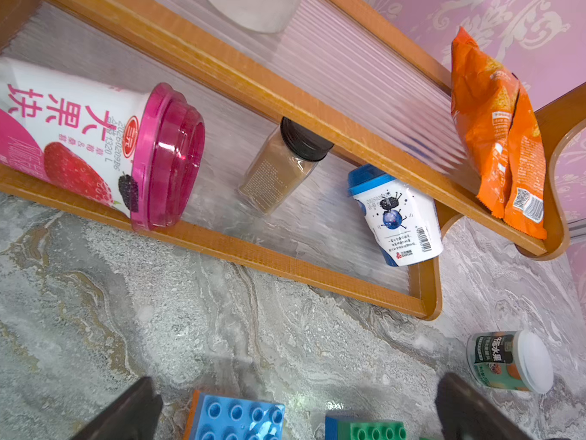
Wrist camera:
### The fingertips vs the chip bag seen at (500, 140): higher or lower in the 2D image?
Lower.

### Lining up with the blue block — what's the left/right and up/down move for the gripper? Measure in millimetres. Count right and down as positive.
(-44, 125)

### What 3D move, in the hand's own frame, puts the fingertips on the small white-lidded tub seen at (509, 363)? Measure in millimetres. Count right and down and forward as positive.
(259, 215, 182)

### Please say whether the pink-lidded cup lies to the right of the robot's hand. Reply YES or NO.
NO.

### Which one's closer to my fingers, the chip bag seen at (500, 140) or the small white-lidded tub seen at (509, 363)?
chip bag

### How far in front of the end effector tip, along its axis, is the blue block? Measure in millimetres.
53

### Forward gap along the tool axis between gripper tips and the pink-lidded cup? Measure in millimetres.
113

